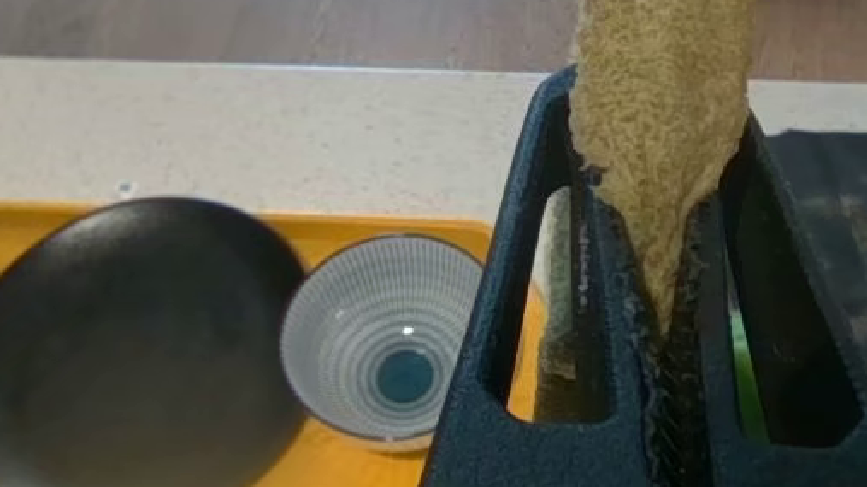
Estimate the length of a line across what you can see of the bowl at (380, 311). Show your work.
Physical span ~ 10.7 cm
Edges: (341, 432), (405, 234)
Apparent span = sqrt((405 - 341)**2 + (432 - 234)**2) = 208 px
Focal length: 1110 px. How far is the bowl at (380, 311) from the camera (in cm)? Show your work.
Depth = focal length * physical span / apparent span = 1110 * 10.7 / 208 = 57.1 cm
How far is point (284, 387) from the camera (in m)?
0.58
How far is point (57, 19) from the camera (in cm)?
187.6
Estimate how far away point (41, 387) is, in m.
0.59
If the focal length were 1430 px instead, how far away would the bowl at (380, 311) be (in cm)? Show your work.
Depth = focal length * physical span / apparent span = 1430 * 10.7 / 208 = 73.6 cm
